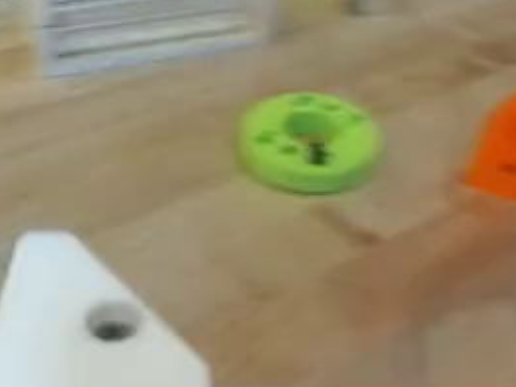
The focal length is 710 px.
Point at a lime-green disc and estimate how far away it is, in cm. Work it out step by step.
Position in the image: (307, 137)
Edges: (239, 142), (380, 142)
Apparent size = 380 − 239 = 141 px
Real size ≈ 8.9 cm
Distance from the camera = focal length × real size / apparent size = 710 × 8.9 / 141 = 44.8 cm
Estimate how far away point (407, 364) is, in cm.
34.2
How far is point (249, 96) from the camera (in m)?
0.521
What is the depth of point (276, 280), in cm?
38.1
